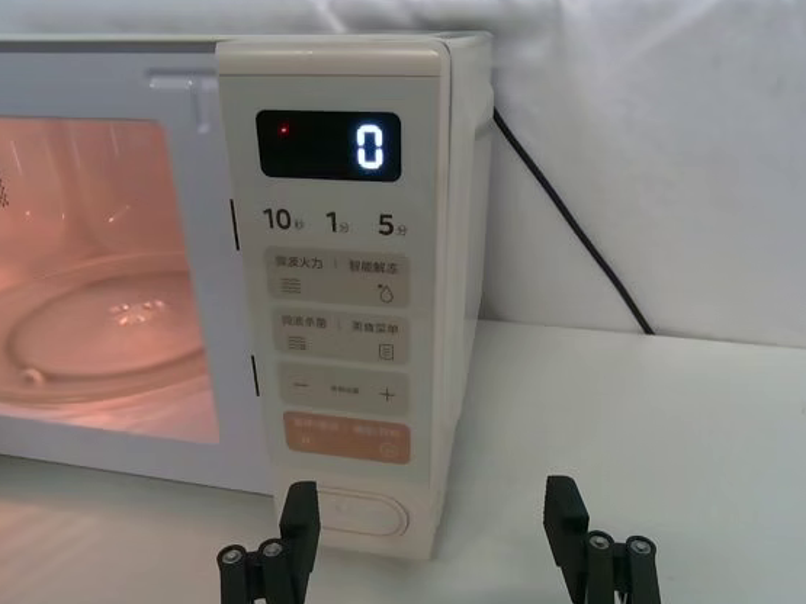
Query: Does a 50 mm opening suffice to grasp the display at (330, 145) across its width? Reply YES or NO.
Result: YES
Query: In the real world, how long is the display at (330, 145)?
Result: 52 mm
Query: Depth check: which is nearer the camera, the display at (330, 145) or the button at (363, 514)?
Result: the display
